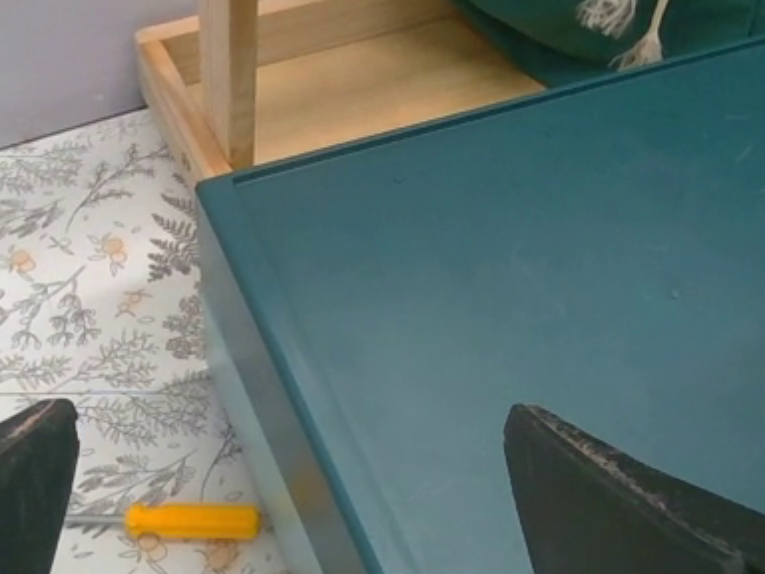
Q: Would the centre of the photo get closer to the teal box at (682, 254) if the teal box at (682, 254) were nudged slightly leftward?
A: Yes
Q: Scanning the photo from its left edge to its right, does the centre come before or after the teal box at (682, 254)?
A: Before
